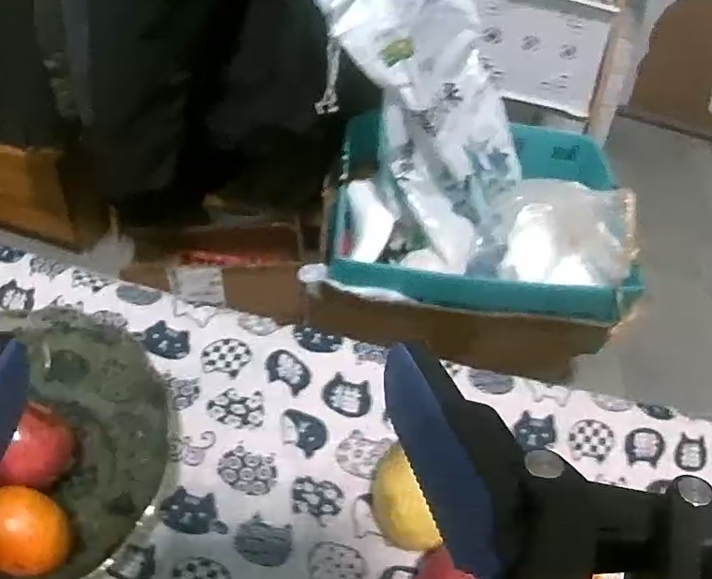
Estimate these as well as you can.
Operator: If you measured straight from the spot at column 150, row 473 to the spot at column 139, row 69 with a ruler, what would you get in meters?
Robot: 0.406 m
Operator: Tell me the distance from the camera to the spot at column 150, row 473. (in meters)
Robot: 0.373 m
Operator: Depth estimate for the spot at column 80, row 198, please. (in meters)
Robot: 0.901 m
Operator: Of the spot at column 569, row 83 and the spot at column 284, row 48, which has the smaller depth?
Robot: The spot at column 284, row 48
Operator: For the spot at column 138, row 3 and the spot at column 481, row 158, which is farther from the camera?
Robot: The spot at column 481, row 158
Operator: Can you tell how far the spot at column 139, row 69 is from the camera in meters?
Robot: 0.540 m
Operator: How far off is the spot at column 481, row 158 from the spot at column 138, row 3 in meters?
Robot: 0.405 m
